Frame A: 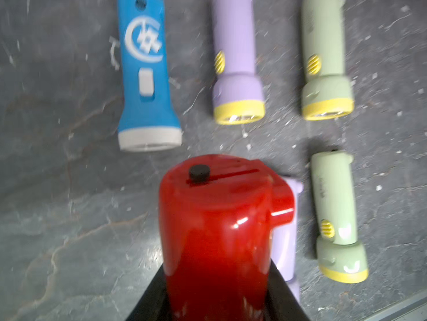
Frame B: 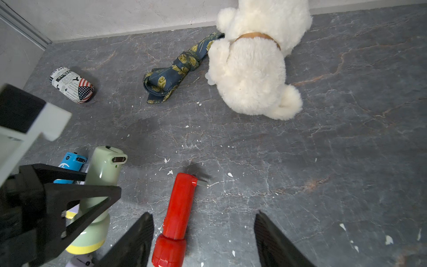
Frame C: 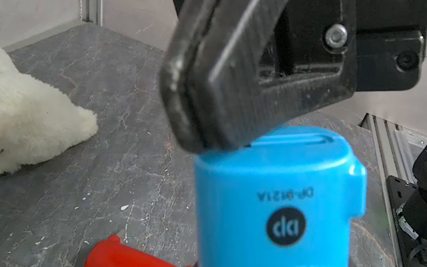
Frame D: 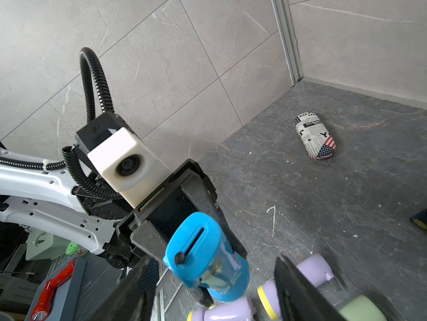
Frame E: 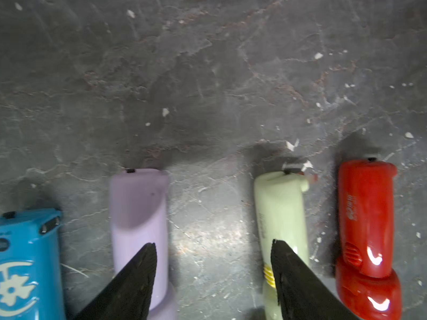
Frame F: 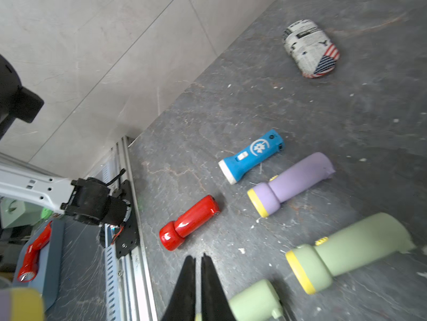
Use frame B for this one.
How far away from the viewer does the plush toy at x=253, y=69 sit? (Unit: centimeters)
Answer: 19.6cm
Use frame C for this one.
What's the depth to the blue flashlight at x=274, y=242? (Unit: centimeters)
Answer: 6.5cm
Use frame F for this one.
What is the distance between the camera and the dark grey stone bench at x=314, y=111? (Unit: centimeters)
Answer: 33.8cm
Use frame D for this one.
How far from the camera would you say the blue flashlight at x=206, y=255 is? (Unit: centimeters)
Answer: 9.9cm
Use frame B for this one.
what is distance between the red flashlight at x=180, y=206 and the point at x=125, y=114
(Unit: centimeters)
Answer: 24.0cm
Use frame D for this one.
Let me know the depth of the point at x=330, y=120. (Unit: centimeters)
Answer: 48.4cm
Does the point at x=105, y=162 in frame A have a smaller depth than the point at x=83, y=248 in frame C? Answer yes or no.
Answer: yes
